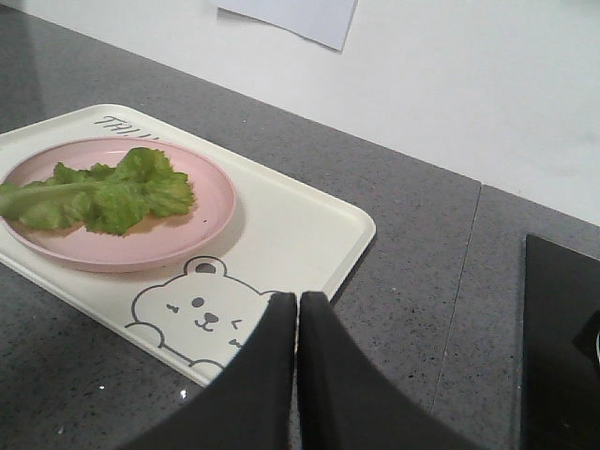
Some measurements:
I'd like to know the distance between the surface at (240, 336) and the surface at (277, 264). 8.9 cm.
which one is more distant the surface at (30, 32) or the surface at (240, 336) The surface at (30, 32).
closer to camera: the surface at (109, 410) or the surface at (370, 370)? The surface at (370, 370).
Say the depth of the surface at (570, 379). 37.9 cm.
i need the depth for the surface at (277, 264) 42.1 cm.
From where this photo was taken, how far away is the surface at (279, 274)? 41.3 cm.
